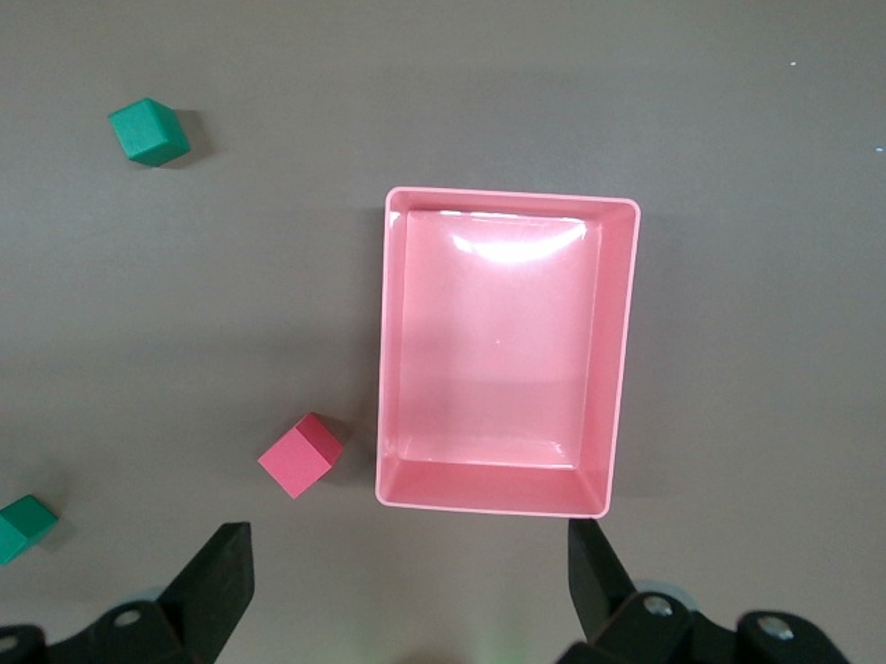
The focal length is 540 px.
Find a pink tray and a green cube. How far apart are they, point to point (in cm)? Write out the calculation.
Pink tray: pixel (505, 300), depth ≈ 61.2 cm
Green cube: pixel (152, 137), depth ≈ 55.1 cm
Offset across the image ≈ 40.8 cm
Depth offset = 61.2 - 55.1 = 6.1 cm
Distance = √(offset across the image² + depth offset²) = √(40.8² + 6.1²) = 41.3 cm
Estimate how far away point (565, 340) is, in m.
0.62
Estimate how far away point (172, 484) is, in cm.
66.3
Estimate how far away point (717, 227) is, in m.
0.59
